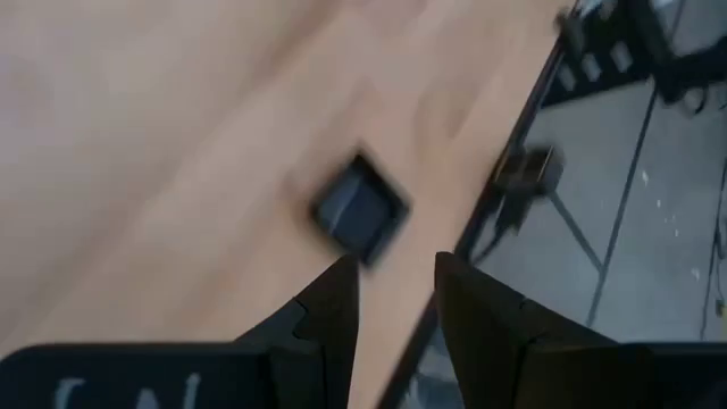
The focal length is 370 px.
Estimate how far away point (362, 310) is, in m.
0.26
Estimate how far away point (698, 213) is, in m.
3.35
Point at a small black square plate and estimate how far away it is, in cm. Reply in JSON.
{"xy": [359, 210], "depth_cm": 25.4}
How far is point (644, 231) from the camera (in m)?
2.67
